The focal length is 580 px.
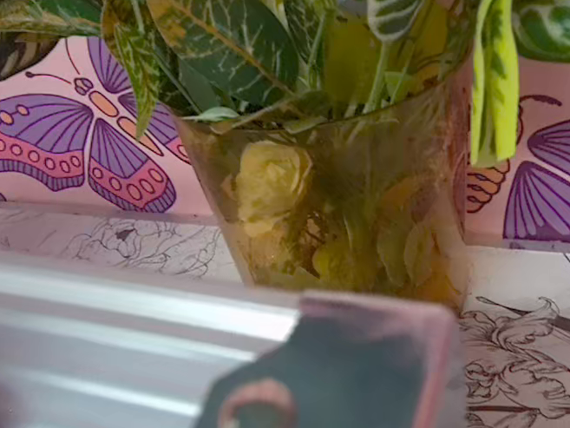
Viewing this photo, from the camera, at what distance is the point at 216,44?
0.912ft

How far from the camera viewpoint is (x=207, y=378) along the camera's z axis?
0.074m

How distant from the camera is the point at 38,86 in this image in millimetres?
587

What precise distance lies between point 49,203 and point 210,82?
1.409 ft

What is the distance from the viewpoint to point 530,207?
1.417ft

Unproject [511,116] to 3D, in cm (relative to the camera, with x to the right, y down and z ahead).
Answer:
(7.0, -2.8, 17.4)

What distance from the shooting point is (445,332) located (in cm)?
7.0

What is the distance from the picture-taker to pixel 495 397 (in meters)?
0.317

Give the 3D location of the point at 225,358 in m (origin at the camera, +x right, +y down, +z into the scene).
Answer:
(-0.007, 0.017, 0.075)

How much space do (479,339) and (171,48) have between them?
23.1cm

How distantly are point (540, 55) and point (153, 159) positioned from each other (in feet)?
1.363

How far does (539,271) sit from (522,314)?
0.043 m

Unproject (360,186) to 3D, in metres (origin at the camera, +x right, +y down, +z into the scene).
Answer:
(0.040, -0.012, 0.302)

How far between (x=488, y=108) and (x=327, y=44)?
94 mm

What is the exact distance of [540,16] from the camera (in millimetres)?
210

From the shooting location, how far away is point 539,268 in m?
0.391

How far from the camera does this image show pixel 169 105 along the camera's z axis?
0.926 feet
